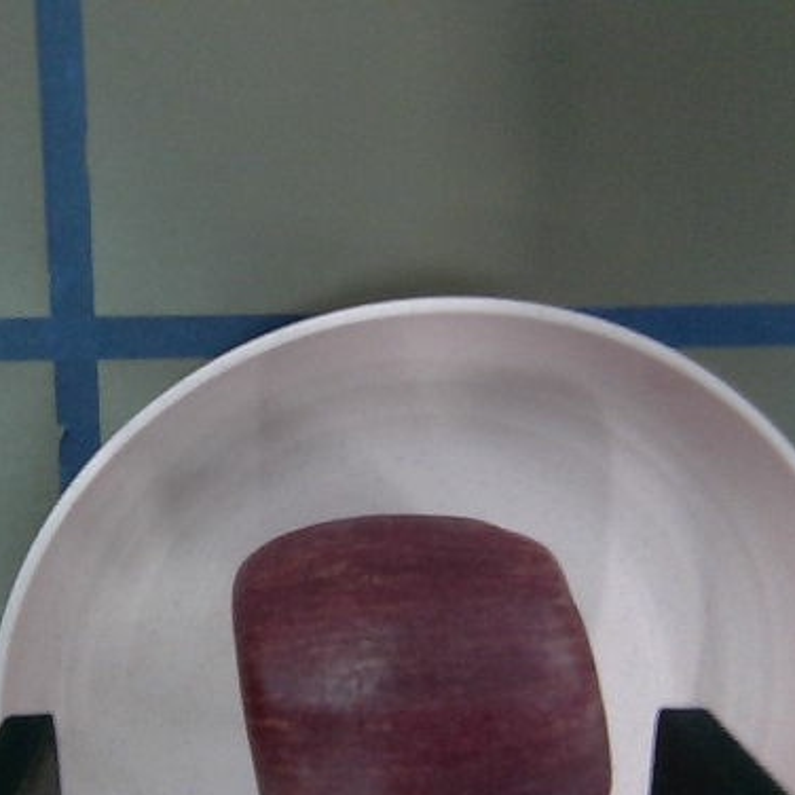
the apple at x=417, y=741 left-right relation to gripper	Right.
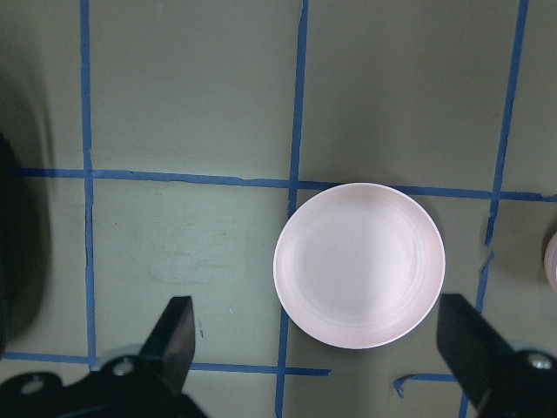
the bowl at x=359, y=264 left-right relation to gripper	Right.
